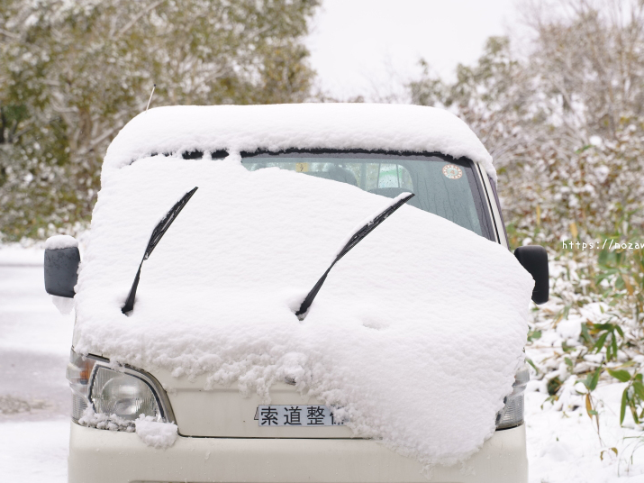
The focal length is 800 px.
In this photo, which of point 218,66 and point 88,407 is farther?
point 218,66

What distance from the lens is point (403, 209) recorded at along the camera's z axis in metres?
3.10

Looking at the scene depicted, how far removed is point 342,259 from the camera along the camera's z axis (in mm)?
2855

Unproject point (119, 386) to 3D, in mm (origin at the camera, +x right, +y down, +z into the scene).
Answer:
(-636, 454, 2515)

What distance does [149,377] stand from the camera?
2.48 m

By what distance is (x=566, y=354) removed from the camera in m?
5.74

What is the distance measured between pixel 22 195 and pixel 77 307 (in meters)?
24.8

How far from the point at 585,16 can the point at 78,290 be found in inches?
857

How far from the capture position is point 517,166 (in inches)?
495

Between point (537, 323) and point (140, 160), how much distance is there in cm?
516

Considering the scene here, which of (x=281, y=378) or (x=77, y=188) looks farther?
(x=77, y=188)

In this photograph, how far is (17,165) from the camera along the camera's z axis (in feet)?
87.5

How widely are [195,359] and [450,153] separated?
1.53 m

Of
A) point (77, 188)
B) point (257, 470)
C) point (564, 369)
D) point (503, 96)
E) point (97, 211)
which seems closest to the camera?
point (257, 470)

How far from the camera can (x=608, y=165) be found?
384 inches

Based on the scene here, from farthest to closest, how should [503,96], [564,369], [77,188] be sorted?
[77,188], [503,96], [564,369]

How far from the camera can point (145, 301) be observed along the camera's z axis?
2.65 m

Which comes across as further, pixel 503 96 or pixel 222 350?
pixel 503 96

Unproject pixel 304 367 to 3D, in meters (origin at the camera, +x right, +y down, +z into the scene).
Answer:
(-0.05, 0.38, 2.42)

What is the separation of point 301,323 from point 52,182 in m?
25.8

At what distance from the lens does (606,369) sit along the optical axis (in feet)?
14.6

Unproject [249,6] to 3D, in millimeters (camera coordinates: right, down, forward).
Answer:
(-2321, -7473, 25515)

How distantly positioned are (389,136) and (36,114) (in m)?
25.2
